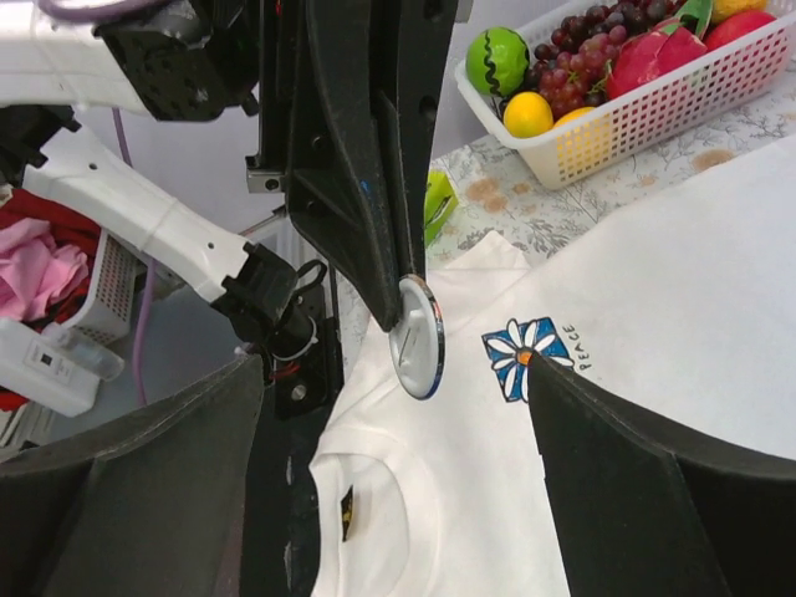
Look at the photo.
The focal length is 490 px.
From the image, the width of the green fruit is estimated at 0.078 meters.
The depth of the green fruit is 0.597 meters.
